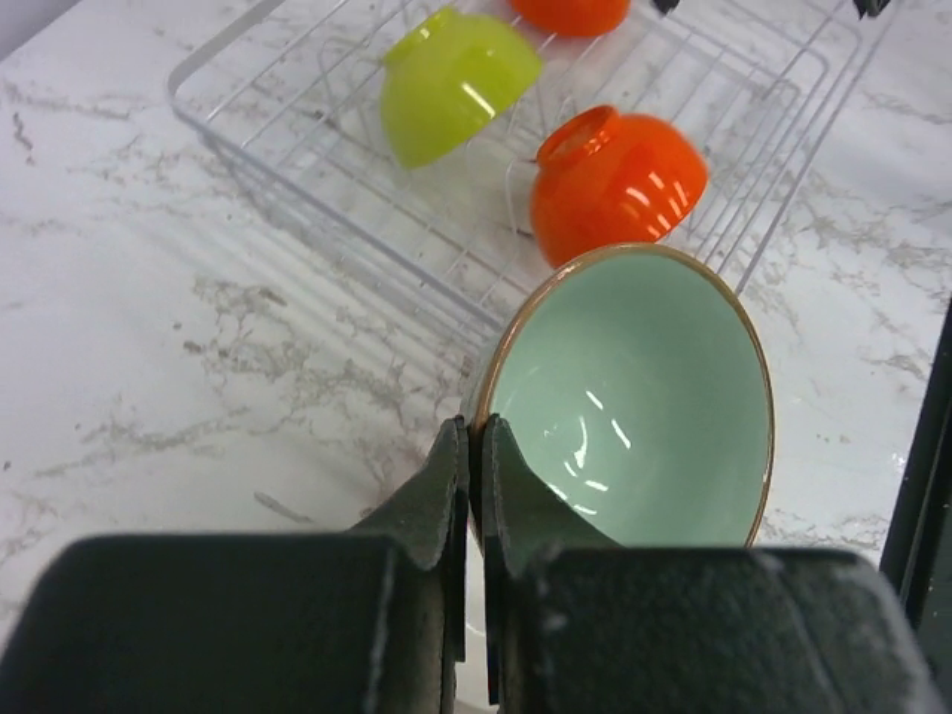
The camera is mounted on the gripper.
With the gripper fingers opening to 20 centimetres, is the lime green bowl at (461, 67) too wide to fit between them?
nope
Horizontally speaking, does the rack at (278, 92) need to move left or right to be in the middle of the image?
right
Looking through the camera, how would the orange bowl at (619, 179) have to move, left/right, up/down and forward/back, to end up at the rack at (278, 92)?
left 22.9 centimetres, up 10.4 centimetres, forward 12.2 centimetres
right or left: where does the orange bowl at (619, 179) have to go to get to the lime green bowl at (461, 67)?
left
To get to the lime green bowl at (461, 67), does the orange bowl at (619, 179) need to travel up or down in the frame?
up
